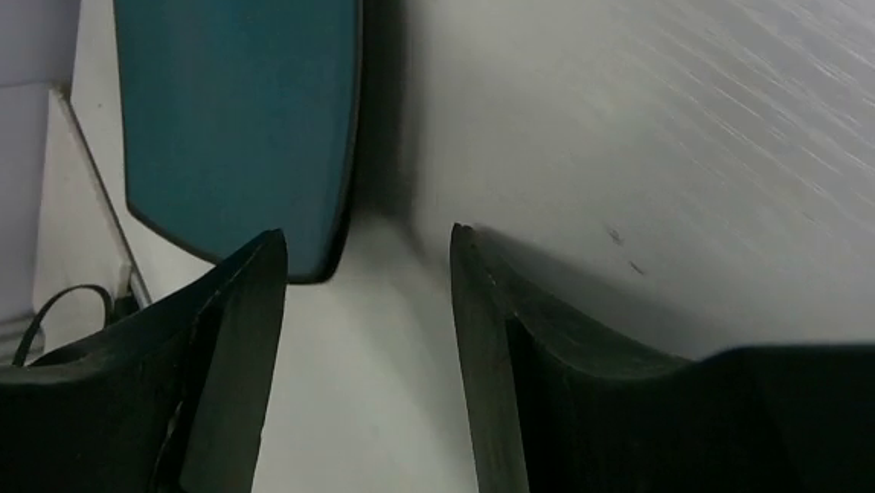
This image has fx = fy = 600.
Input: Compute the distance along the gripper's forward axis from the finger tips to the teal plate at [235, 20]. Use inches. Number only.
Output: 3.3
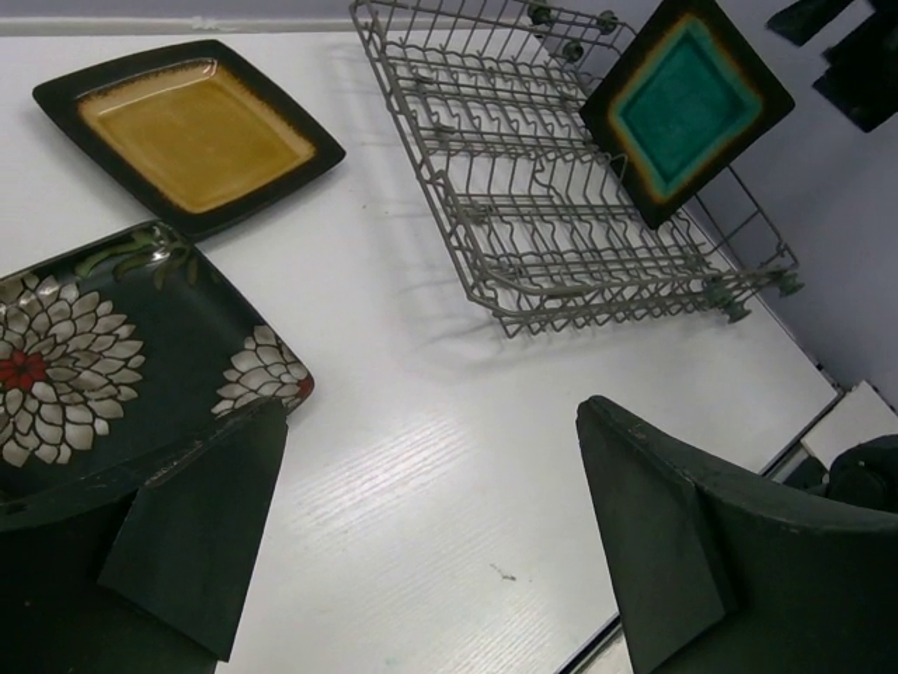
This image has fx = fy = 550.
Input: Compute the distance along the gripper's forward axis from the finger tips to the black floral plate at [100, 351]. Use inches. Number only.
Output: 6.1
